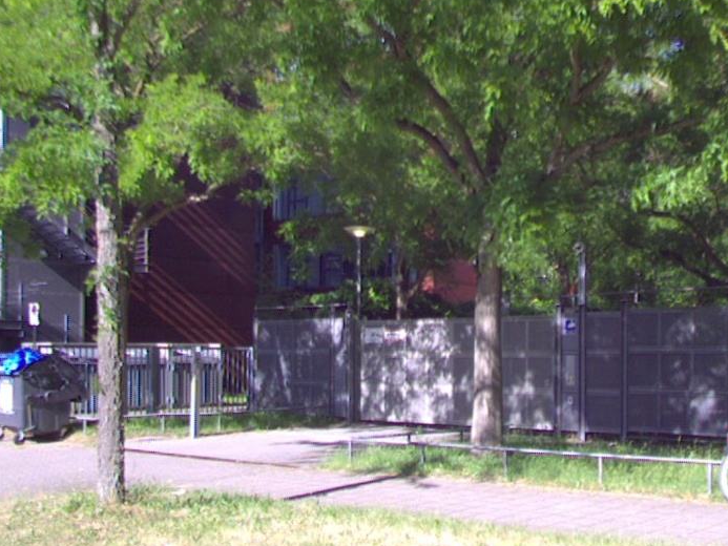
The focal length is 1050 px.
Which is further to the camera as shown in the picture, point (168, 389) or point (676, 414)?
point (168, 389)

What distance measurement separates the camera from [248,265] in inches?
1430

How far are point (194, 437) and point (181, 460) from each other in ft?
11.9

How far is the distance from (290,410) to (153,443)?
12.3 ft

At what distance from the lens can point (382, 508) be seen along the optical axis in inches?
372

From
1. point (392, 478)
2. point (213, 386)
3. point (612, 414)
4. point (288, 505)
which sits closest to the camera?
point (288, 505)

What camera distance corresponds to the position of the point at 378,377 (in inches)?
854

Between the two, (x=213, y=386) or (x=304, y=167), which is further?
(x=213, y=386)

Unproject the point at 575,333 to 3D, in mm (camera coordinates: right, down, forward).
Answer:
(3706, 1037, 18149)

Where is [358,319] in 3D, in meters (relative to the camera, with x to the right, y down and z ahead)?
(-0.10, 1.03, 23.64)

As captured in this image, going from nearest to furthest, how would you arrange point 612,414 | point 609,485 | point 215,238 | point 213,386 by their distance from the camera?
point 609,485 < point 612,414 < point 213,386 < point 215,238

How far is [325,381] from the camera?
22475 mm

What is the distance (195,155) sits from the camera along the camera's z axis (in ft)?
50.1

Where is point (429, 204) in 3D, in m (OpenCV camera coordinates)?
(1.42, -1.41, 22.35)

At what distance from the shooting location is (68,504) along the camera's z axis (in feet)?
33.3

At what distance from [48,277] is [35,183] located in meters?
13.2

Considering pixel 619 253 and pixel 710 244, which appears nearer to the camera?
pixel 710 244

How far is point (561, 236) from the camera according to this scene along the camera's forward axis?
10525 mm

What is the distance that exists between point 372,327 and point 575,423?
213 inches

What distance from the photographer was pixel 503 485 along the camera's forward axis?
11333 mm

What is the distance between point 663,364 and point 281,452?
6.37 metres

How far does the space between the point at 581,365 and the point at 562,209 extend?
7.91 meters

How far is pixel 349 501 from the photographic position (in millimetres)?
10623
